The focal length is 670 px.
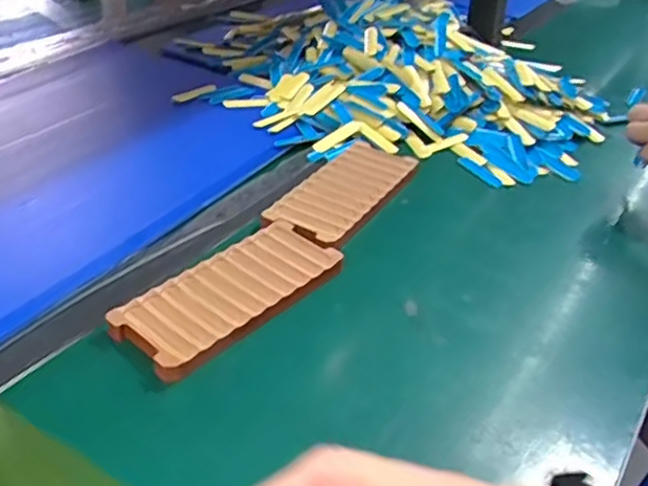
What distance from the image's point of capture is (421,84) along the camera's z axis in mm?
788

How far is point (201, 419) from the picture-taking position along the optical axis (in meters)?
0.432

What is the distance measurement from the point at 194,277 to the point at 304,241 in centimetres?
10.0

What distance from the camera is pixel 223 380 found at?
441 millimetres

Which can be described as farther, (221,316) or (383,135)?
(383,135)

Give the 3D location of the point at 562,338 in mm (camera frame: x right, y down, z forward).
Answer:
(181, 73, 501)

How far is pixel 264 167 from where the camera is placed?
702 mm

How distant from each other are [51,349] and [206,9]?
0.837m

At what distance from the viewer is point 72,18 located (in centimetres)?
149.4

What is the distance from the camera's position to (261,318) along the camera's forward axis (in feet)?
1.613

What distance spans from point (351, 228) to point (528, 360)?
192mm

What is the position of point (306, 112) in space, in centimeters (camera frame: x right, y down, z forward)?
(-2.1, -15.3, 78.4)

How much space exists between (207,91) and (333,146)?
0.201 meters

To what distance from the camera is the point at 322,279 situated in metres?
0.533

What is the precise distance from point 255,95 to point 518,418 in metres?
0.565

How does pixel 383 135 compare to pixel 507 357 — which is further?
pixel 383 135

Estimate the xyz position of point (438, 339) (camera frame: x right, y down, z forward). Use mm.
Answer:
(85, 72, 497)

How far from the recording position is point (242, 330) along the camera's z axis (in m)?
0.479

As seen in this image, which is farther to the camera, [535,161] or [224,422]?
[535,161]

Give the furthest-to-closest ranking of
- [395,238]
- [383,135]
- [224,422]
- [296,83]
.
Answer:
[296,83] → [383,135] → [395,238] → [224,422]

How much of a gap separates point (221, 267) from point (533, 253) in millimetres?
272

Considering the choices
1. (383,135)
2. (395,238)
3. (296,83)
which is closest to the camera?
(395,238)

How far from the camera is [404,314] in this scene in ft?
1.711
